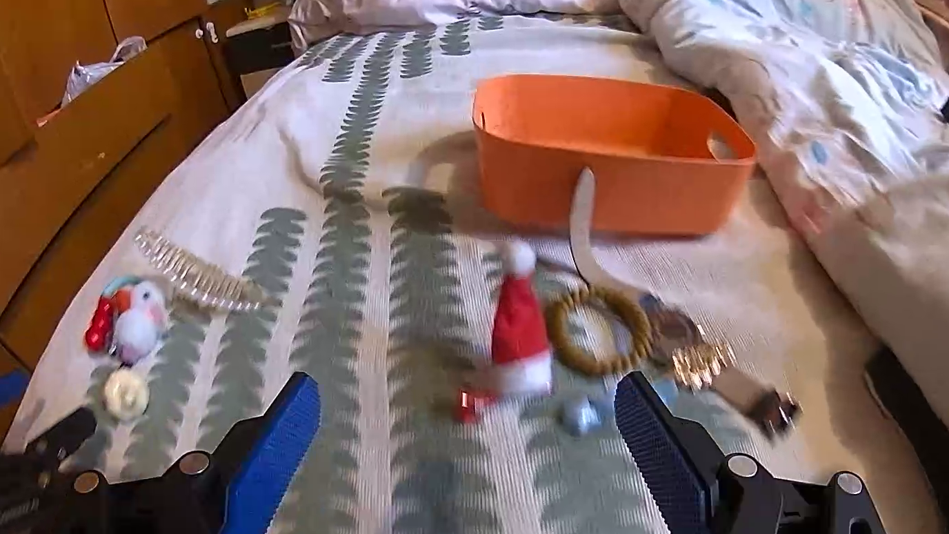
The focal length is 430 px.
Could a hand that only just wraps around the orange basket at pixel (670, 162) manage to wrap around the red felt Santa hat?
yes

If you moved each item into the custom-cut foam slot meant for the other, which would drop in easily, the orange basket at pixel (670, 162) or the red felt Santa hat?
the red felt Santa hat

